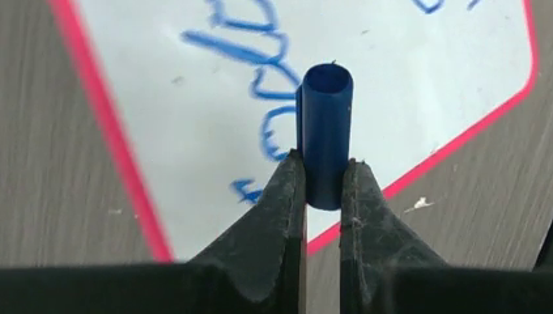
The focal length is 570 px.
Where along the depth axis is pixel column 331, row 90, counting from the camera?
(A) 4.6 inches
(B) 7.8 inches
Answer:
(A) 4.6 inches
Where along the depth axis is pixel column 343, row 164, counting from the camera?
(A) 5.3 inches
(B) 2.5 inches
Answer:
(A) 5.3 inches
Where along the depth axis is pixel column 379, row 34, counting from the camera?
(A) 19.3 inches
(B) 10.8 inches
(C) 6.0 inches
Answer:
(B) 10.8 inches
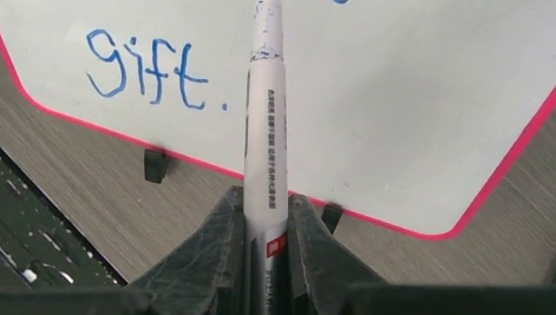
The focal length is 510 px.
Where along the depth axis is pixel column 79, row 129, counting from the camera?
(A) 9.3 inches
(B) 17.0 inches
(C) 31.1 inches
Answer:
(B) 17.0 inches
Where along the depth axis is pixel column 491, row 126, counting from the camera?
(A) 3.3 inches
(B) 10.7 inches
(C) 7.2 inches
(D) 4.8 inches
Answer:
(B) 10.7 inches
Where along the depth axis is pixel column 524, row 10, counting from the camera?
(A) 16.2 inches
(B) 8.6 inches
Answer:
(B) 8.6 inches
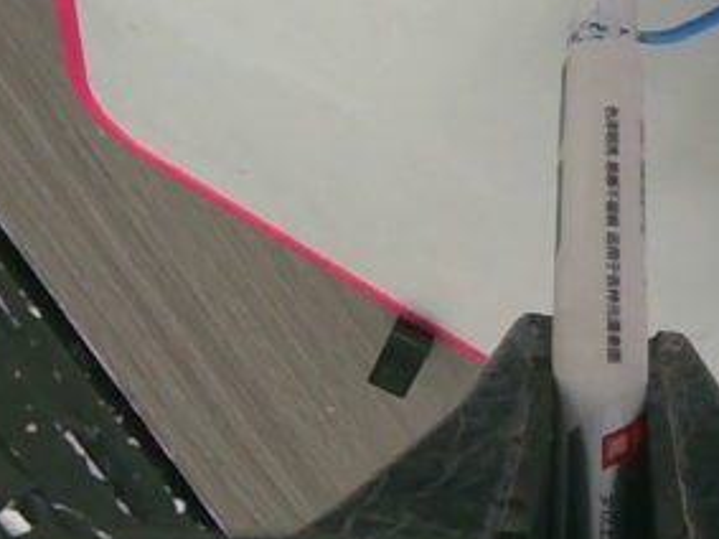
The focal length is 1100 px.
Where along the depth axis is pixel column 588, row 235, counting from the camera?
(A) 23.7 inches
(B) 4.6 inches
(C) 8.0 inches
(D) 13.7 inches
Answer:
(B) 4.6 inches
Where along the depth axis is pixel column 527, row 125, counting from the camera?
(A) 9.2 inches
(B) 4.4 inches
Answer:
(A) 9.2 inches
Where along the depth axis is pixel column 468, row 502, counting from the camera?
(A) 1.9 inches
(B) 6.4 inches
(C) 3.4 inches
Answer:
(C) 3.4 inches
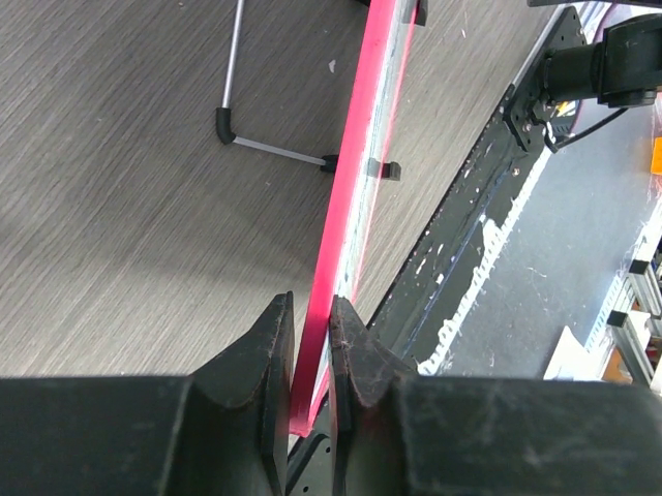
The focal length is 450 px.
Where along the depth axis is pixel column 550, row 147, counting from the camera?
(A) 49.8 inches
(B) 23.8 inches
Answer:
(B) 23.8 inches
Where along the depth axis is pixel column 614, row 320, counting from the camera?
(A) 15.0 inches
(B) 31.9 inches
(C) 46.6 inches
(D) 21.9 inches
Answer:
(B) 31.9 inches
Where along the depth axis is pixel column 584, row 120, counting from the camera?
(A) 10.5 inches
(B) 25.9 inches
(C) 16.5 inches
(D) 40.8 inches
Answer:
(B) 25.9 inches
